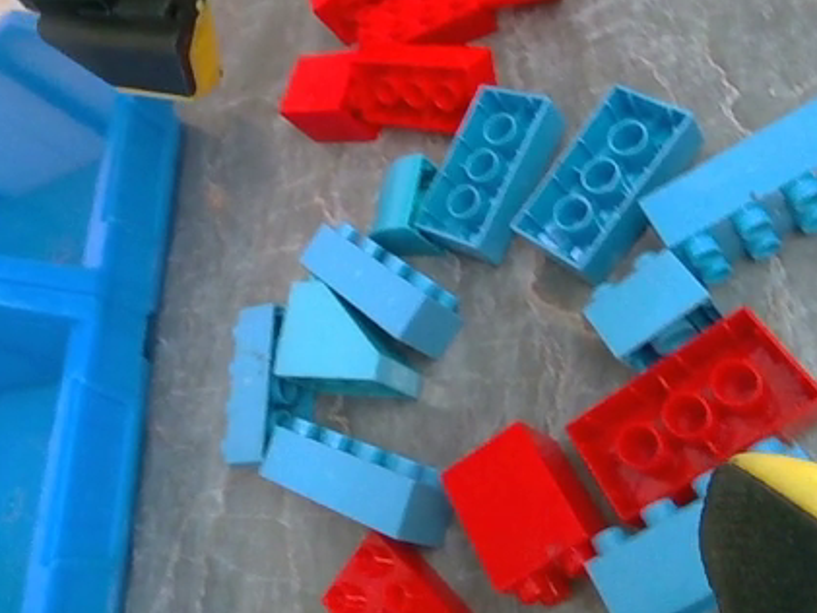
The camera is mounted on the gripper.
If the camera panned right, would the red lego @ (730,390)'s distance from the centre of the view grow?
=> no
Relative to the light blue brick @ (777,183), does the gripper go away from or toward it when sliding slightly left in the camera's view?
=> away from
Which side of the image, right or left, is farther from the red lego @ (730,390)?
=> left
